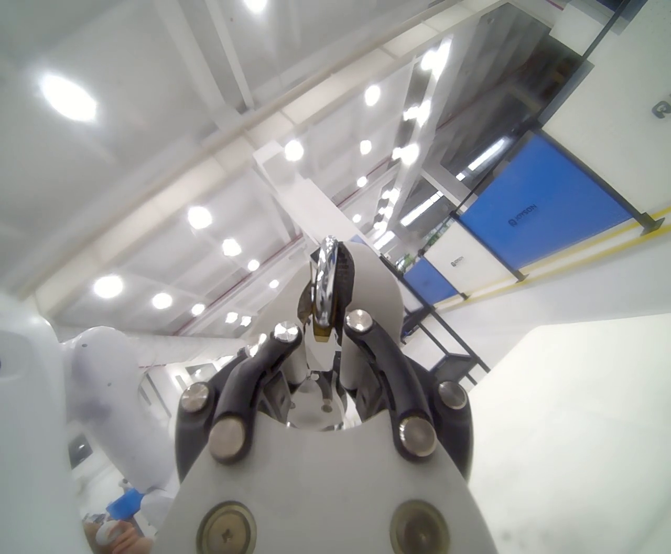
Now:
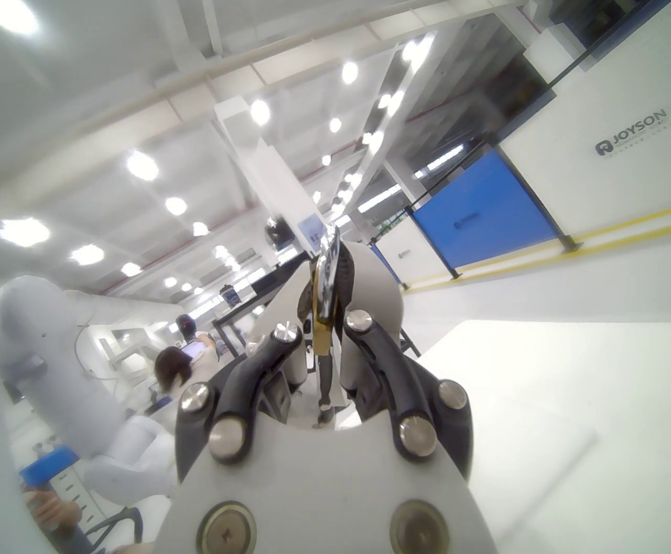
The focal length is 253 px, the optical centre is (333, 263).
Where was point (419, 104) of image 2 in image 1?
[448, 108]
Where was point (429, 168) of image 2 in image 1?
[470, 168]
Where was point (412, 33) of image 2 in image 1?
[427, 43]
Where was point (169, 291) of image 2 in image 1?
[231, 327]
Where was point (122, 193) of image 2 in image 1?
[185, 243]
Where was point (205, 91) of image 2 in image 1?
[244, 142]
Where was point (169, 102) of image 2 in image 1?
[215, 158]
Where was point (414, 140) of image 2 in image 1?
[449, 145]
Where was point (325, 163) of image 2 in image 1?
[361, 185]
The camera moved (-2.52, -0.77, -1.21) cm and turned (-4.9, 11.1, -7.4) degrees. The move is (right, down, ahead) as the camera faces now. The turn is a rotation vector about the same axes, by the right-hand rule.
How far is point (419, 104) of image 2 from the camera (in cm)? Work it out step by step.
In image 1: (448, 108)
Lens distortion: small
Without the rotation = (448, 108) rotated by (4.9, -11.1, 7.4) degrees = (417, 103)
Parallax in x = 417 − 419 = -2 px, too small to triangulate
Depth ≈ 463.9 cm
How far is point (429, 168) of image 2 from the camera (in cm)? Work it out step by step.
In image 1: (470, 168)
Lens distortion: small
Without the rotation = (470, 168) rotated by (4.9, -11.1, 7.4) degrees = (427, 166)
Parallax in x = 427 − 429 = -2 px, too small to triangulate
Depth ≈ 544.0 cm
